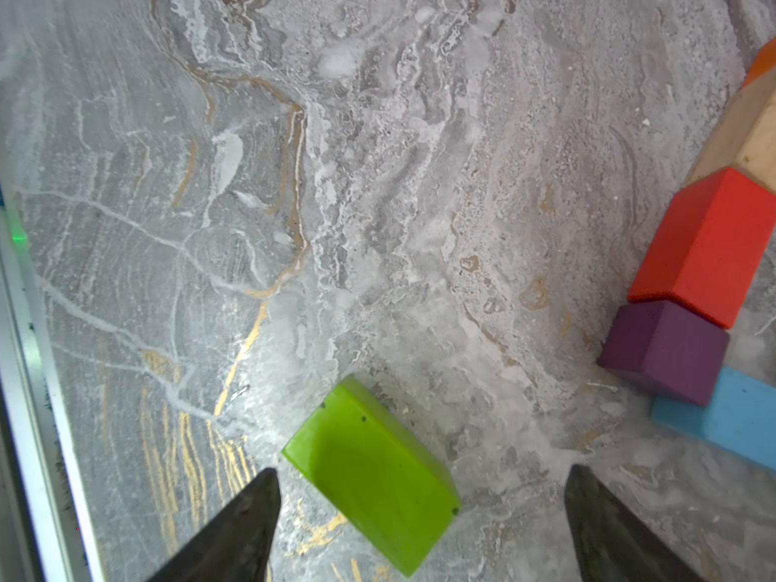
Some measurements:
The distance separating the blue cube near (756, 421) from the fingertips is 13 cm.
From the end effector fingertips to the green block near (366, 463) it is 3 cm.
